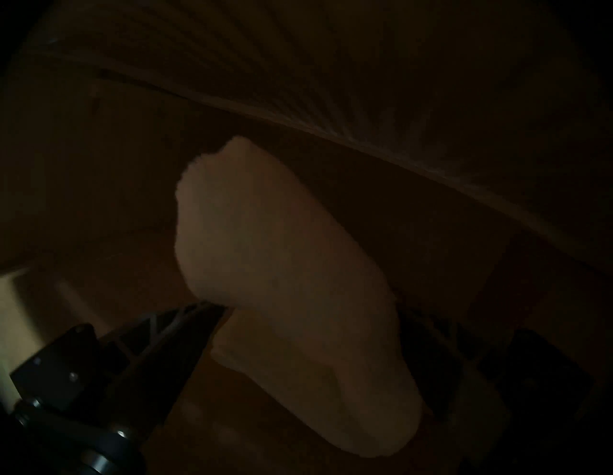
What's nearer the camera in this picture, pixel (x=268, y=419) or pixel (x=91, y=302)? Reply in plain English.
Pixel (x=268, y=419) is nearer.
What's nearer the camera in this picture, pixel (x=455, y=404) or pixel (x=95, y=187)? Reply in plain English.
Pixel (x=455, y=404) is nearer.
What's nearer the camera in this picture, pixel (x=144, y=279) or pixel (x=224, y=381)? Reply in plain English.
Pixel (x=224, y=381) is nearer.
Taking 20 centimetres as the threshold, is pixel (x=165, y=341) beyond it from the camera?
No
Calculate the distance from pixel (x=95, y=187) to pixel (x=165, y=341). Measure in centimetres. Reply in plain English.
The distance is about 19.6 centimetres.
